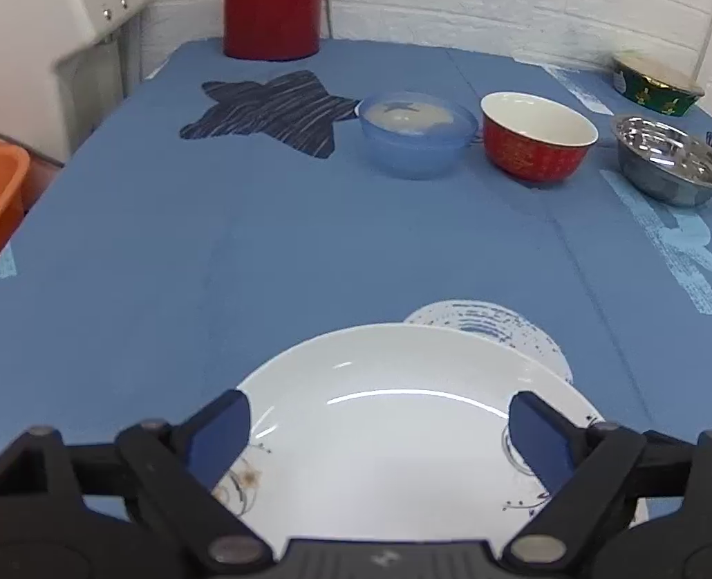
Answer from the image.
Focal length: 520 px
**Depth to the point at [447, 508], please. Use meters. Round it. Format: JSON**
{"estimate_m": 0.20}

**Is the camera more than 1 m away from the point at [573, 34]? Format: JSON**
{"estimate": false}

**Of the point at [426, 488] and the point at [497, 326], which lies nearer to the camera? Format: JSON**
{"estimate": "point at [426, 488]"}

**Could you figure out which of the point at [184, 328] and the point at [386, 142] is farther away? Format: JSON**
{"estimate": "point at [386, 142]"}

**Judging from the image, how far is the point at [573, 34] from the point at [711, 492]? Use meters. Round it. Format: JSON**
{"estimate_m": 0.85}

